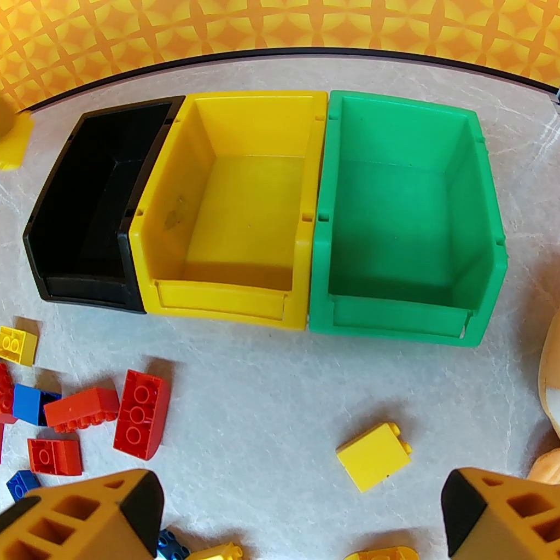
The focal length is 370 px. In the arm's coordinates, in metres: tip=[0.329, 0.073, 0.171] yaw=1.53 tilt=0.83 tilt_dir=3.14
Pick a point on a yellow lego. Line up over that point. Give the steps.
Yellow lego: at (375, 454)
Where the gripper would land: (307, 452)
Gap right in the image ≈ 0.044 m
Gap up in the image ≈ -0.001 m
Image right, in the arm's axes = (cos(yaw), sin(yaw)) = (cos(1.53), sin(1.53)) = (0.041, 0.999)
Image up, in the arm's axes = (-sin(yaw), cos(yaw)) = (-0.999, 0.041)
Move = gap right × image right + gap up × image up = 0.044 × (0.041, 0.999) + (-0.001) × (-0.999, 0.041) = (0.003, 0.044) m
Goal = tip + move = (0.329, 0.073) + (0.003, 0.044) = (0.332, 0.117) m
Distance to move = √(0.003² + 0.044²) = 0.044 m
Lined up to begin with (within 0.02 m)? 0.044 ≥ 0.02, so no
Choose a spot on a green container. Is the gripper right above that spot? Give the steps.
Green container: at (410, 259)
Where the gripper would land: (307, 452)
Gap right in the image ≈ 0.085 m
Gap up in the image ≈ 0.145 m
Image right, in the arm's axes = (cos(yaw), sin(yaw)) = (cos(1.53), sin(1.53)) = (0.041, 0.999)
Image up, in the arm's axes = (-sin(yaw), cos(yaw)) = (-0.999, 0.041)
Move = gap right × image right + gap up × image up = 0.085 × (0.041, 0.999) + 0.145 × (-0.999, 0.041) = (-0.141, 0.091) m
Goal = tip + move = (0.329, 0.073) + (-0.141, 0.091) = (0.188, 0.164) m
Distance to move = √((-0.141)² + 0.091²) = 0.168 m
Lined up (within 0.02 m)? 0.168 ≥ 0.02, so no
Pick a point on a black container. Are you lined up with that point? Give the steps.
Black container: at (77, 232)
Where the gripper would land: (307, 452)
Gap right in the image ≈ -0.217 m
Gap up in the image ≈ 0.184 m
Image right, in the arm's axes = (cos(yaw), sin(yaw)) = (cos(1.53), sin(1.53)) = (0.041, 0.999)
Image up, in the arm's axes = (-sin(yaw), cos(yaw)) = (-0.999, 0.041)
Move = gap right × image right + gap up × image up = -0.217 × (0.041, 0.999) + 0.184 × (-0.999, 0.041) = (-0.193, -0.209) m
Goal = tip + move = (0.329, 0.073) + (-0.193, -0.209) = (0.136, -0.136) m
Distance to move = √((-0.193)² + (-0.209)²) = 0.284 m
Lined up (within 0.02 m)? 0.284 ≥ 0.02, so no
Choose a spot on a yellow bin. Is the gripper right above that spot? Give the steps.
Yellow bin: at (222, 228)
Where the gripper would land: (307, 452)
Gap right in the image ≈ -0.068 m
Gap up in the image ≈ 0.179 m
Image right, in the arm's axes = (cos(yaw), sin(yaw)) = (cos(1.53), sin(1.53)) = (0.041, 0.999)
Image up, in the arm's axes = (-sin(yaw), cos(yaw)) = (-0.999, 0.041)
Move = gap right × image right + gap up × image up = -0.068 × (0.041, 0.999) + 0.179 × (-0.999, 0.041) = (-0.182, -0.061) m
Goal = tip + move = (0.329, 0.073) + (-0.182, -0.061) = (0.147, 0.012) m
Distance to move = √((-0.182)² + (-0.061)²) = 0.192 m
Lined up (within 0.02 m)? 0.192 ≥ 0.02, so no
